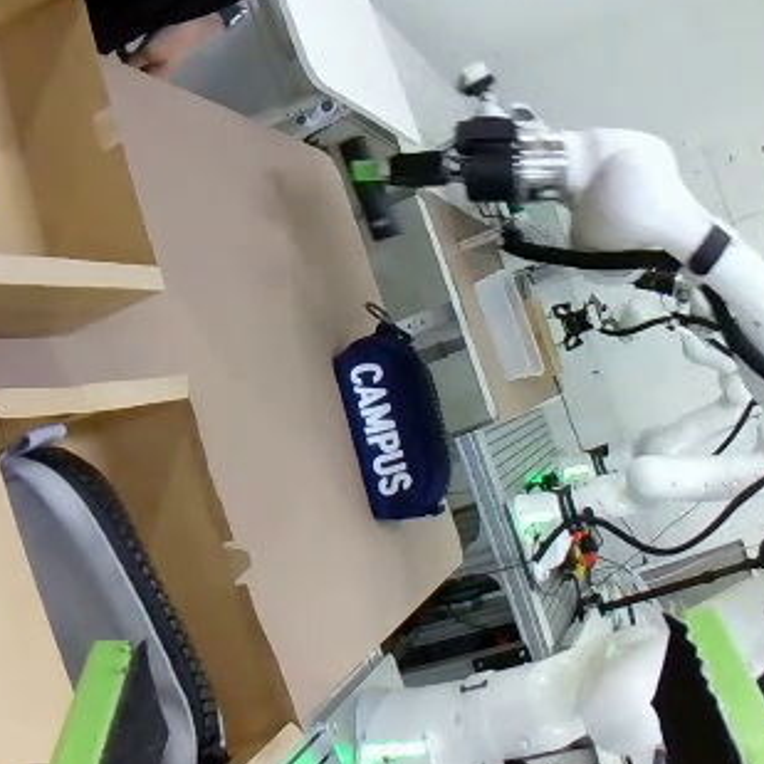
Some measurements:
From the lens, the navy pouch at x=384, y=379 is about 102 cm away.
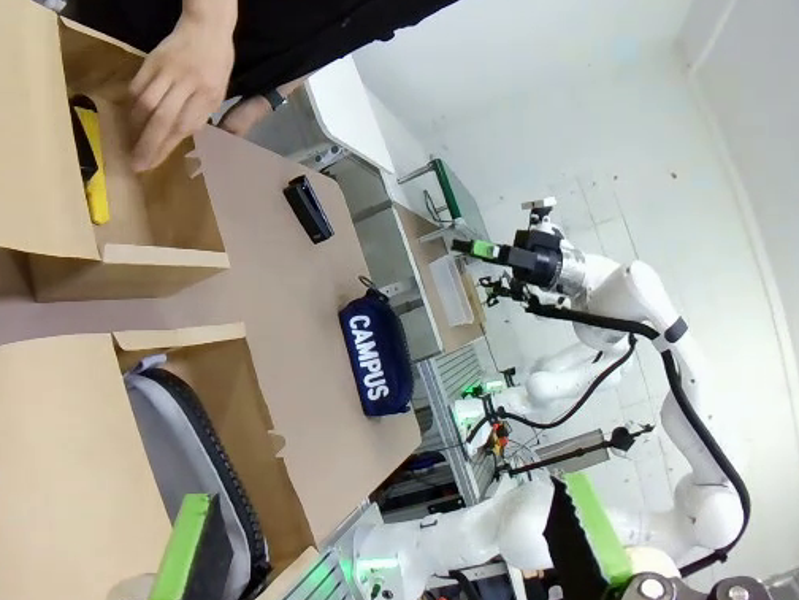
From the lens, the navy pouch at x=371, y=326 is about 102 cm away.
